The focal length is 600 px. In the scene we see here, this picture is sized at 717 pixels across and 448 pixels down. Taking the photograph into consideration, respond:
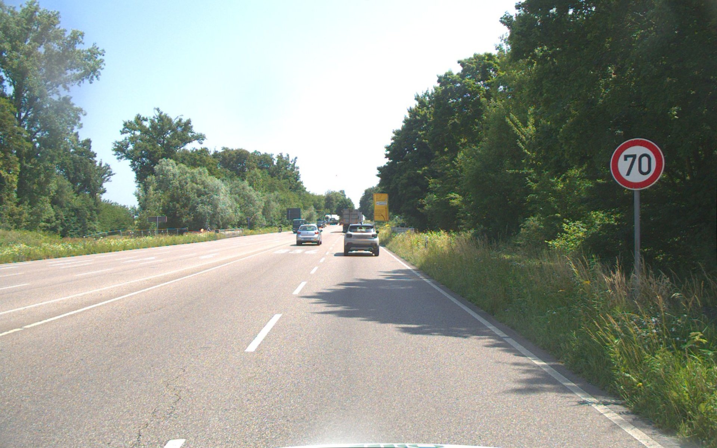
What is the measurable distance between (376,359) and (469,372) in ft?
4.08

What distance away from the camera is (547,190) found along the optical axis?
30.2 metres

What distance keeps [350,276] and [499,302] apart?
9.19 metres

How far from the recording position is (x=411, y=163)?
78.9 metres

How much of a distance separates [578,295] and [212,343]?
4729 mm

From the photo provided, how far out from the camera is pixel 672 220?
1906 centimetres

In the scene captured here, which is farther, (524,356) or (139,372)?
(524,356)

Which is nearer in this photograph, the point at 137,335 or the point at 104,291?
the point at 137,335

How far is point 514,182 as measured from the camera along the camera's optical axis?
37.8 metres

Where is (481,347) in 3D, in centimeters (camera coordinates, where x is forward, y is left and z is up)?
(781, -152, -157)

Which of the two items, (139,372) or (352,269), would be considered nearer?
(139,372)

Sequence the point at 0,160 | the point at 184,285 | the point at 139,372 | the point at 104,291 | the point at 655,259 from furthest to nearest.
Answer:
1. the point at 0,160
2. the point at 655,259
3. the point at 184,285
4. the point at 104,291
5. the point at 139,372

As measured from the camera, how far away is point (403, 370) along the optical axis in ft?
21.5

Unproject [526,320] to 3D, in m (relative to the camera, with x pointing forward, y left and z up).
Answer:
(8.73, -2.34, -1.39)

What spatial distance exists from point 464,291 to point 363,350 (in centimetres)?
601

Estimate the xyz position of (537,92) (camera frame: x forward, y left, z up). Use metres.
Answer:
(12.56, -3.61, 2.55)

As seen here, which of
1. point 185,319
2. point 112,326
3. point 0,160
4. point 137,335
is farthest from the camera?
point 0,160

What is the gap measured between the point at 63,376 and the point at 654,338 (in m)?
5.78

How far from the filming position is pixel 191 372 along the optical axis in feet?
21.5

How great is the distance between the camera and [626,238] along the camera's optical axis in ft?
68.6

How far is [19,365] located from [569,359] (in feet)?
20.3

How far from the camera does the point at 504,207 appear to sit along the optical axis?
42086 mm

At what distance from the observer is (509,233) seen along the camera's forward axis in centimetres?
4297
